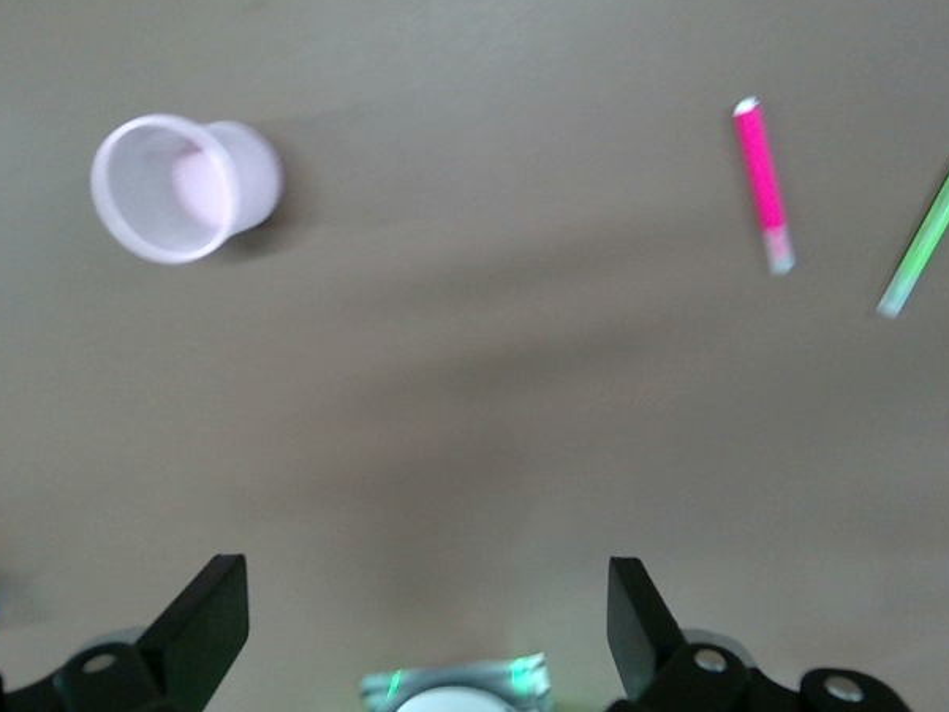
Question: Which way and how far, on each of its three axes, should the hand travel to reach the pink marker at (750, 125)? Measure in inches.
Answer: 8.4 inches to the right; 7.5 inches up; 11.6 inches forward.

